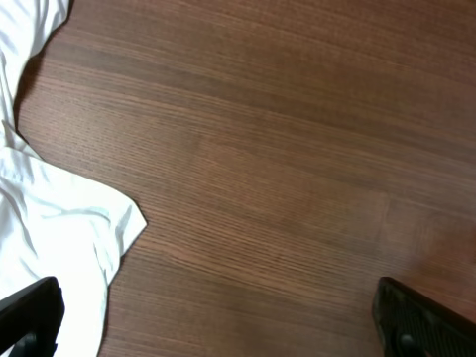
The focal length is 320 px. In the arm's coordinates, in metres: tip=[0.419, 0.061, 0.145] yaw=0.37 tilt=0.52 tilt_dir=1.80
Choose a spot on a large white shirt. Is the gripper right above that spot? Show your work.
Large white shirt: pixel (12, 222)
Where the gripper would land: (203, 234)
Gap right in the image ~ -0.138 m
Gap up in the image ~ 0.010 m
Image right, in the arm's axes = (cos(yaw), sin(yaw)) = (cos(0.37), sin(0.37)) = (0.932, 0.362)
Image up, in the arm's axes = (-sin(yaw), cos(yaw)) = (-0.362, 0.932)
Move = gap right * image right + gap up * image up = -0.138 * (0.932, 0.362) + 0.010 * (-0.362, 0.932) = (-0.132, -0.041) m
New position = tip + move = (0.419, 0.061) + (-0.132, -0.041) = (0.287, 0.020) m
Distance to move = sqrt((-0.132)**2 + (-0.041)**2) = 0.138 m
Lined up (within 0.02 m)? 0.138 >= 0.02, so no
